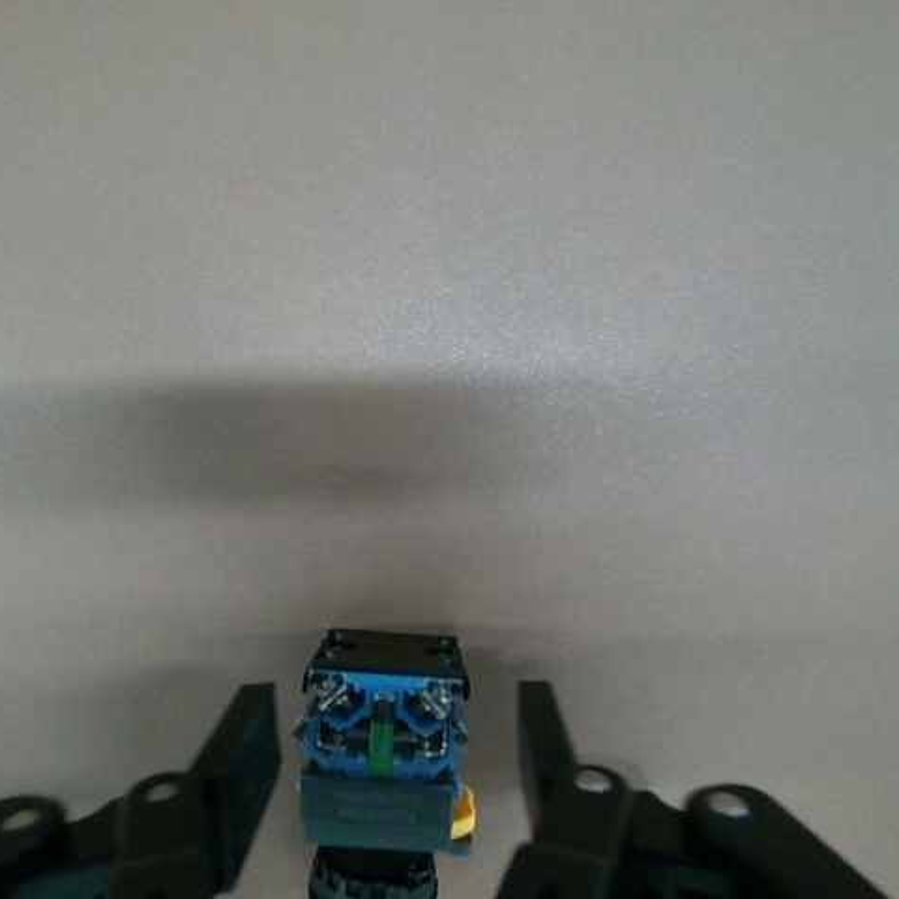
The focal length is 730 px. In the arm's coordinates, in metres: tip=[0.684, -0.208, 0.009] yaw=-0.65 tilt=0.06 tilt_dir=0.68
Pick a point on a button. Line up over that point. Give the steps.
Button: at (384, 757)
Spot straight below the gripper: (395, 716)
Gap right in the picture ≈ -0.002 m
Gap up in the picture ≈ -0.003 m
Picture right, in the arm's axes = (cos(yaw), sin(yaw)) = (cos(-0.65), sin(-0.65)) = (0.796, -0.605)
Picture up, in the arm's axes = (-sin(yaw), cos(yaw)) = (0.605, 0.796)
Move = gap right * picture right + gap up * picture up = -0.002 * (0.796, -0.605) + (-0.003) * (0.605, 0.796) = (-0.003, -0.001) m
New position = tip + move = (0.684, -0.208) + (-0.003, -0.001) = (0.681, -0.209) m
Distance to move = sqrt((-0.003)^2 + (-0.001)^2) = 0.003 m
Lined up before the move (within 0.02 m)? 0.003 < 0.02, so yes
